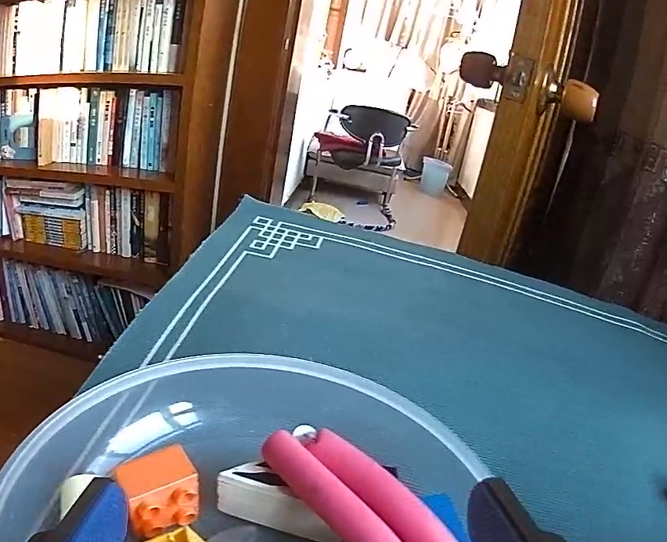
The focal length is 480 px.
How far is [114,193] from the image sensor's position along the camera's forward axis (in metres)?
1.145

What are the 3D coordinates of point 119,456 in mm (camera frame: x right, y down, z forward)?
(-99, 83, 195)

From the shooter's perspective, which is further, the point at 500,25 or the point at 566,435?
the point at 500,25

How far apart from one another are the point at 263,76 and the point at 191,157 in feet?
0.988

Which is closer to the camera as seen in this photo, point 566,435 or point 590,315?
point 566,435

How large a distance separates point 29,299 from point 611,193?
1.530 metres

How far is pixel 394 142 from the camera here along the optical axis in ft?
9.167

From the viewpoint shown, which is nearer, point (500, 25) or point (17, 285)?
point (17, 285)

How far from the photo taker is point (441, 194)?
3.927 m

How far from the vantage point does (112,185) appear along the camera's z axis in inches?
44.71

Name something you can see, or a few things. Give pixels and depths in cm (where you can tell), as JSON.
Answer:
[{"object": "tall wooden bookcase", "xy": [31, 147], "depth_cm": 109.4}, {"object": "orange toy brick", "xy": [160, 500], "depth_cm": 16.6}, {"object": "pink bent foam tube", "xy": [383, 539], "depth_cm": 14.8}, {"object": "open wooden door", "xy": [532, 53], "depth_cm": 48.4}, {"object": "clear round plastic bowl", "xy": [55, 445]}]

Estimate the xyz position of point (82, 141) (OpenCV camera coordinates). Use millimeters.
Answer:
(-629, -357, 1091)

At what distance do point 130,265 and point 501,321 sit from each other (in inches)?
40.97

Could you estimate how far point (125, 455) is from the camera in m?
0.197

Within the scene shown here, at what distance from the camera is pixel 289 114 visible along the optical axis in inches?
51.30

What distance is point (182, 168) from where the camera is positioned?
103.2cm

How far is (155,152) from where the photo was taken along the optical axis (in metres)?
1.088

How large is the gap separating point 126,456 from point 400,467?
0.133 meters
